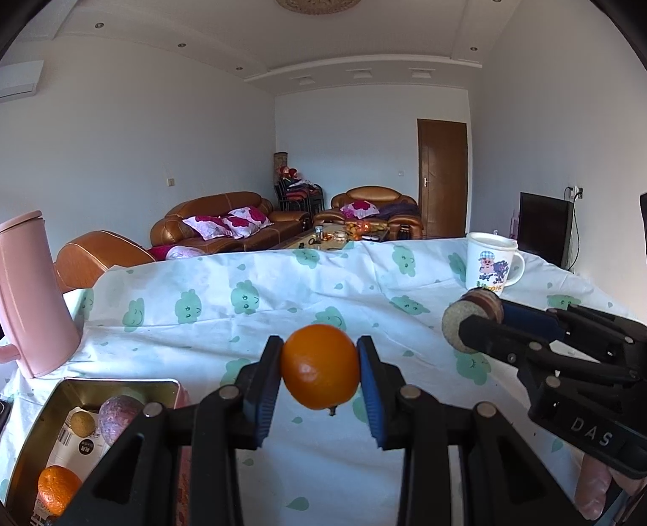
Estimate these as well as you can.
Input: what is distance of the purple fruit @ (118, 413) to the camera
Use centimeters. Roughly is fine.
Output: 12 centimeters.
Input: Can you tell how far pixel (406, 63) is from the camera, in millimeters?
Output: 2798 millimeters.
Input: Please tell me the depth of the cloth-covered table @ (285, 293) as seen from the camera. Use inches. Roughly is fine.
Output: 16 inches.
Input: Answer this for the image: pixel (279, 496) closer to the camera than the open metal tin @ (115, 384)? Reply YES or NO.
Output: YES.
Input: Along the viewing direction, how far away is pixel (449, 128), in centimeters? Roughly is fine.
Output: 359 centimeters.
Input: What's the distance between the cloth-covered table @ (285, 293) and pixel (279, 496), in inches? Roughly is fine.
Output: 12 inches.
